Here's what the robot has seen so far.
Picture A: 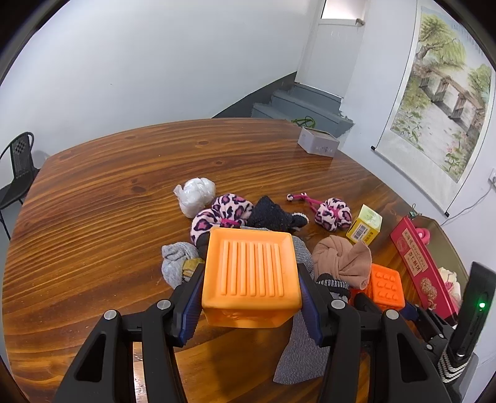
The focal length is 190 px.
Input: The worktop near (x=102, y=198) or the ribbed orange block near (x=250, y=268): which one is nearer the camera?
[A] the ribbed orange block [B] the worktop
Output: A
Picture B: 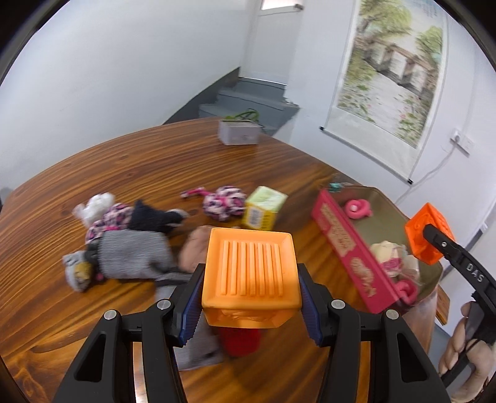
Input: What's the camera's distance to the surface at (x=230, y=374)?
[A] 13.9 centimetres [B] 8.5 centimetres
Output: A
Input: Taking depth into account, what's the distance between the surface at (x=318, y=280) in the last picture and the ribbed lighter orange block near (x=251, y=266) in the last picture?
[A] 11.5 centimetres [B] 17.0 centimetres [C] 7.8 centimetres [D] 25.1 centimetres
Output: B
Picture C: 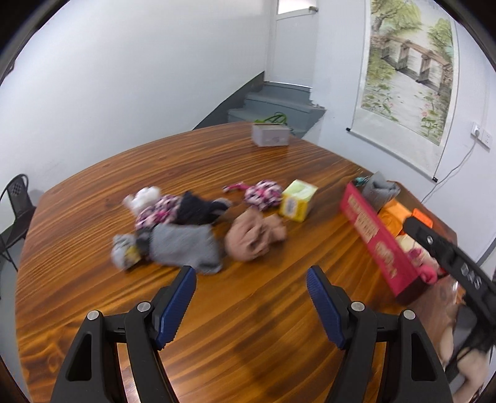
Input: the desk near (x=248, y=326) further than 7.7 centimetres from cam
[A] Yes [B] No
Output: A
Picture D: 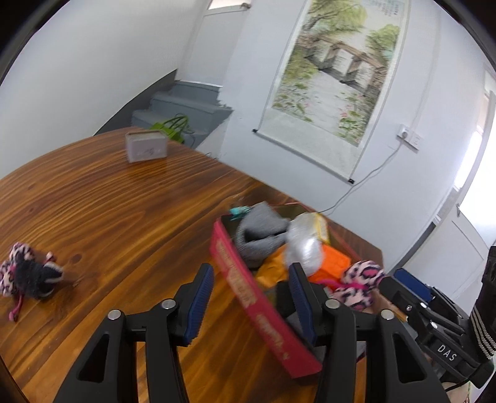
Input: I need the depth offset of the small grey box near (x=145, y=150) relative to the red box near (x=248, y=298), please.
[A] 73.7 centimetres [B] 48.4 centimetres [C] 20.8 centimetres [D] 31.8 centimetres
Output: C
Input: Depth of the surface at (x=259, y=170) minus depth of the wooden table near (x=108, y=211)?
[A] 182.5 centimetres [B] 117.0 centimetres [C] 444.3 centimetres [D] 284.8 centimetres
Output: B
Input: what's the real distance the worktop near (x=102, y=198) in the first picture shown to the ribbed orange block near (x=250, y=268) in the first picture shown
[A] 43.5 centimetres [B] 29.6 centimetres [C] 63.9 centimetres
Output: B
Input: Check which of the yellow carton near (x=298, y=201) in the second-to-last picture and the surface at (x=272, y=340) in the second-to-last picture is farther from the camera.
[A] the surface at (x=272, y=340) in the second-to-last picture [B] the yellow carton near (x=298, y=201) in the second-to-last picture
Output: B
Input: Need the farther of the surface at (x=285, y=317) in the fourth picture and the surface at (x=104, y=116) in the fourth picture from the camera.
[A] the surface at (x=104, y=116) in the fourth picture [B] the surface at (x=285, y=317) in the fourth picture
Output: A
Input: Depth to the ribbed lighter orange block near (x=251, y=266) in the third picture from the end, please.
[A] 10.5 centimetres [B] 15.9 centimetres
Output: A
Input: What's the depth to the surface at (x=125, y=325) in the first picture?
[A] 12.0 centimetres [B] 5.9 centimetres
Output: B
